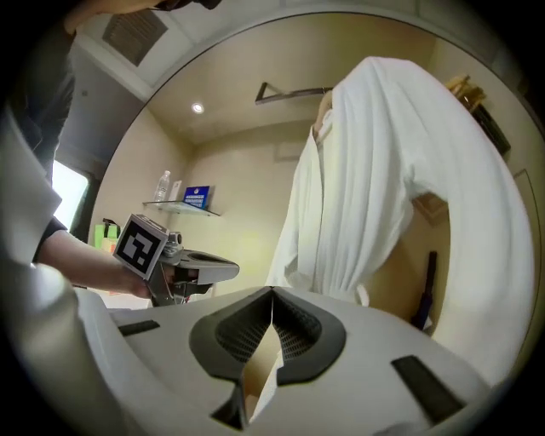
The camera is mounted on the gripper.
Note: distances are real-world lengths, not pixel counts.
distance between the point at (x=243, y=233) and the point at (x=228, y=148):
62.8cm
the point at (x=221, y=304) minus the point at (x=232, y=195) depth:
-63.1cm
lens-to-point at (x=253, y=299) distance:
8.4cm
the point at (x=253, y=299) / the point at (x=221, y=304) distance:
2.2cm
